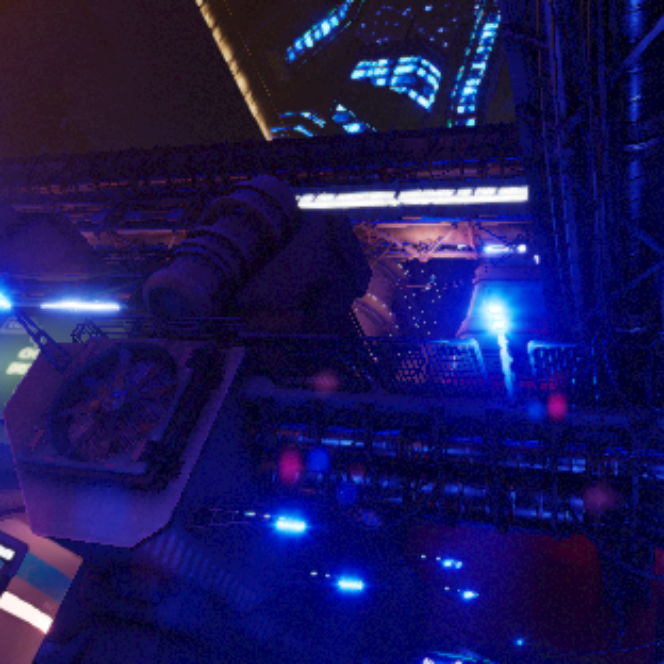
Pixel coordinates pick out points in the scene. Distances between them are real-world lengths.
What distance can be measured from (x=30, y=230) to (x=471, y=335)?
2584cm

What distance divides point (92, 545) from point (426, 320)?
52760mm

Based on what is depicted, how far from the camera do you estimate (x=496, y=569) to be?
3355cm

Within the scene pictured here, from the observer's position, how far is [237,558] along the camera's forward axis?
19639 mm

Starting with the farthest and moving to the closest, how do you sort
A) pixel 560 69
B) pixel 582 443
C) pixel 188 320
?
pixel 188 320 → pixel 582 443 → pixel 560 69

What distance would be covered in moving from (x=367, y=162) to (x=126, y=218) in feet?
72.2

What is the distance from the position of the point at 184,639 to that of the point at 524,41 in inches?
693

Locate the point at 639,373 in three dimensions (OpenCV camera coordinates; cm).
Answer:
(678, 93, 1409)

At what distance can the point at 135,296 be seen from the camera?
107 ft

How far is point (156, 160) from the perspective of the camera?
211 ft

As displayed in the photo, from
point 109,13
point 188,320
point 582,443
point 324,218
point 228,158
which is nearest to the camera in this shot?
point 582,443

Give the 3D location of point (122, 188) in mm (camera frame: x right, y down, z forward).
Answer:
(-16780, -11305, 63346)

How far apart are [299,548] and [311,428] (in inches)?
278

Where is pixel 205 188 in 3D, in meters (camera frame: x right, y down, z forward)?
(-10.21, -11.75, 64.12)

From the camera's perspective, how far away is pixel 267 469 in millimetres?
20373

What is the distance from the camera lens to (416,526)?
3703cm

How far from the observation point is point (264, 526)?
2091 cm

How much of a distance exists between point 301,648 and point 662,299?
65.1ft

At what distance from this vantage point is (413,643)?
3269 centimetres

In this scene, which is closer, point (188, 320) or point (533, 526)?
point (533, 526)

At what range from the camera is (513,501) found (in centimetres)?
1685

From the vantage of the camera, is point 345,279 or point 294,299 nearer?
point 294,299

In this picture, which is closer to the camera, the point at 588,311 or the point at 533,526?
the point at 588,311
